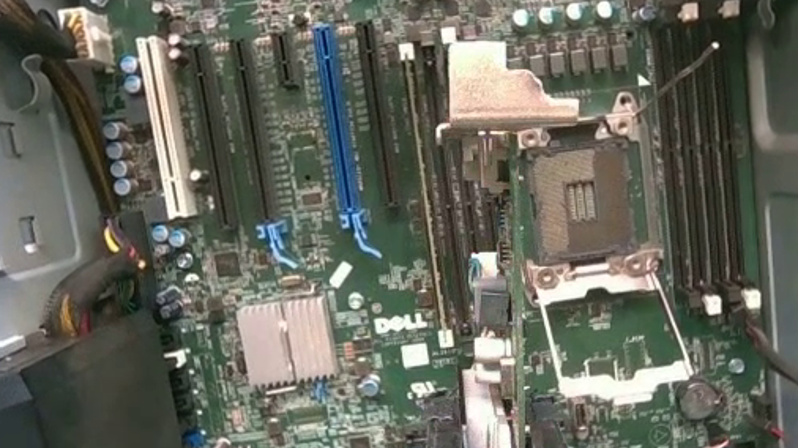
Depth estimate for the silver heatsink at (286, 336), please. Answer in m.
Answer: Roughly 0.309 m
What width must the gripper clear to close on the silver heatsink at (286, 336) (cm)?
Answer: Roughly 4.4 cm
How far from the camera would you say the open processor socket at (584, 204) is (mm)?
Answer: Roughly 316 mm
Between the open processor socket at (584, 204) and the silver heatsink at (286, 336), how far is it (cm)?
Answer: Roughly 16.4 cm
